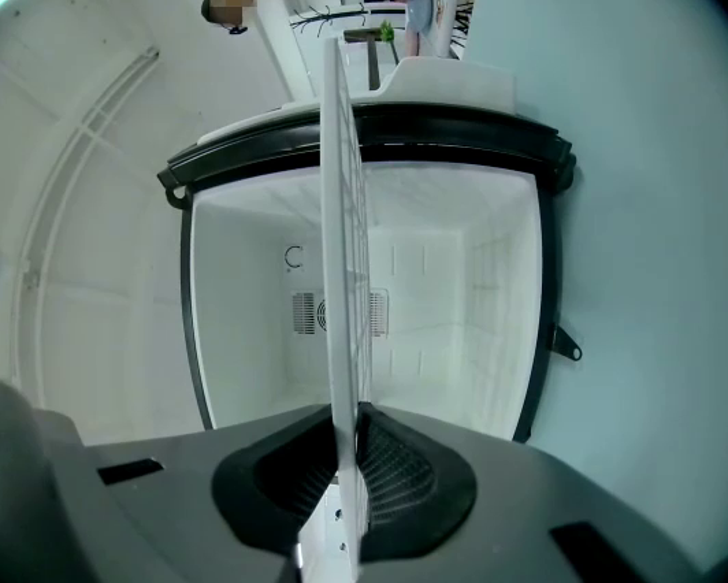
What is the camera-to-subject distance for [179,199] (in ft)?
0.643

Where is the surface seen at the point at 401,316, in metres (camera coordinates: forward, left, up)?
(0.389, -0.072, -0.048)

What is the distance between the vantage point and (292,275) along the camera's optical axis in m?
0.403

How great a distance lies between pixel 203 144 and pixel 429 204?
0.906 ft

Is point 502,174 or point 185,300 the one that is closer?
point 502,174

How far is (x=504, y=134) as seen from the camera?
144mm

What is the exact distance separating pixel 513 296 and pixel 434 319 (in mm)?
176

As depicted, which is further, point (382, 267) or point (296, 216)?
point (382, 267)

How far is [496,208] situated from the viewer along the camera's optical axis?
22.8 cm

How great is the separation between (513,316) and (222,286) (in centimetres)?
38.1

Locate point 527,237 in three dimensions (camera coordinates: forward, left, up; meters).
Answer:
(0.189, -0.175, 0.060)

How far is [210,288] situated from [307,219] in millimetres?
180

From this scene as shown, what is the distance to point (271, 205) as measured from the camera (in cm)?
25.3

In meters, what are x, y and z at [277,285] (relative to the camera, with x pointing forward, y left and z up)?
(0.388, 0.172, 0.013)

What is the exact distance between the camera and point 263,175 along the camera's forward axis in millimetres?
194

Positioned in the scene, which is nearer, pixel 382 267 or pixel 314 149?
pixel 314 149

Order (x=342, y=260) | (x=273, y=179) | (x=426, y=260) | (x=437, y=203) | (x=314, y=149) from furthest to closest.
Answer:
1. (x=426, y=260)
2. (x=437, y=203)
3. (x=273, y=179)
4. (x=314, y=149)
5. (x=342, y=260)

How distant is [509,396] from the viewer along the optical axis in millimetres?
207

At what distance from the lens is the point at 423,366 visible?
385 mm

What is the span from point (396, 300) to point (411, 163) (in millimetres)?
251

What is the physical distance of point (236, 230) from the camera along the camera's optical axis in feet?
0.892

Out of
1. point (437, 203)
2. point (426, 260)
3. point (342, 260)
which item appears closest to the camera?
point (342, 260)

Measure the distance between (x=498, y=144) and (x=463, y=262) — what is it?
23.7 cm
